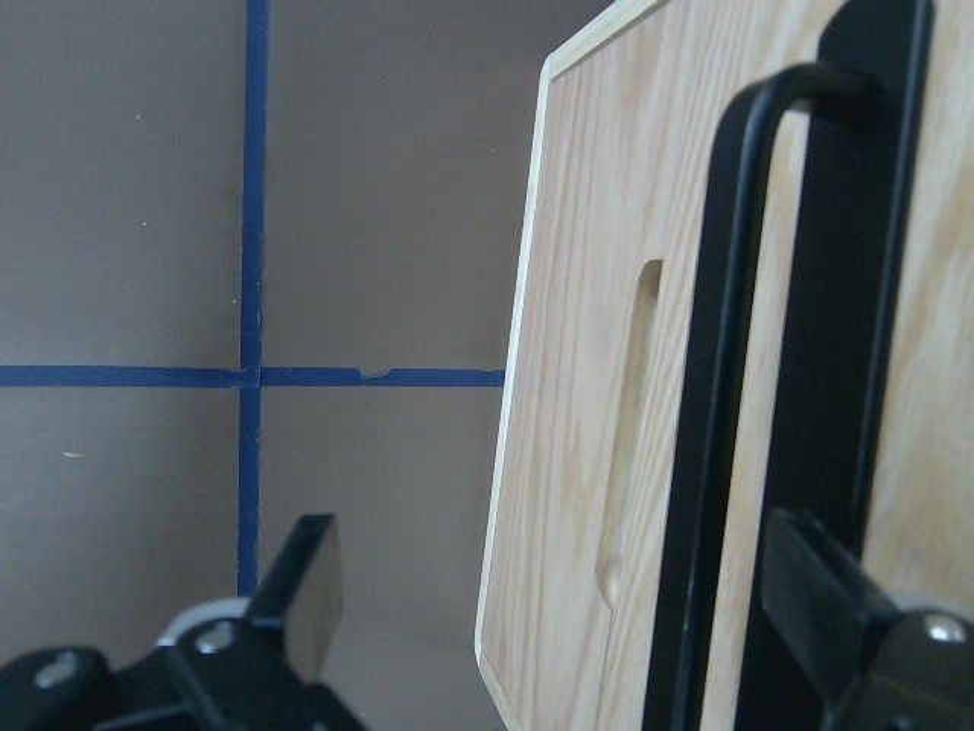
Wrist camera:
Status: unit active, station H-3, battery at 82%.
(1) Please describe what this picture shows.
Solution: The picture shows an open gripper above a light wooden object fitted with a long black handle, beside a grey-brown surface marked with crossing strips of blue tape.
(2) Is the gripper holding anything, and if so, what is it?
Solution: The gripper does not appear to be holding anything, as its jaws are open and apart.
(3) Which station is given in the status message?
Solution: The station given is H-3.
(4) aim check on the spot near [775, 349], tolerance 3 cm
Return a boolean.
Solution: False
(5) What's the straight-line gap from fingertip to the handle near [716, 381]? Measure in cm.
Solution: 5.1
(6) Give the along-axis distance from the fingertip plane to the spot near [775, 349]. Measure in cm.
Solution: 2.1
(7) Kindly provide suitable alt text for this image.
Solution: A view past dark gripper jaws of a pale wooden panel with a black bar handle, next to a grey-brown surface with blue tape lines.
